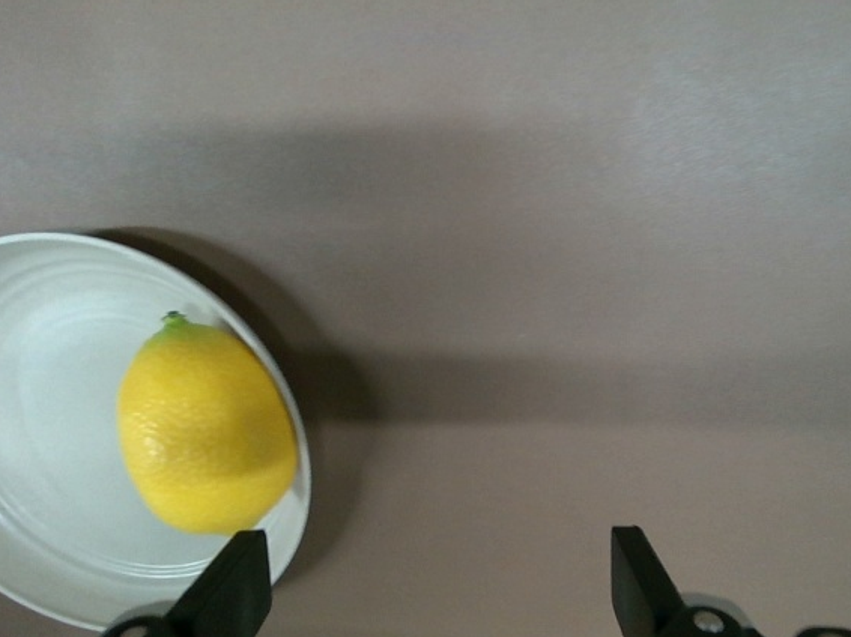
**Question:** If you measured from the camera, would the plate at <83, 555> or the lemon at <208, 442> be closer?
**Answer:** The lemon

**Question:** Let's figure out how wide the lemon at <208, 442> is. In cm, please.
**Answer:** 8.0 centimeters

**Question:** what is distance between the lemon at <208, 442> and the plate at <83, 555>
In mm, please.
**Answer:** 150 millimeters

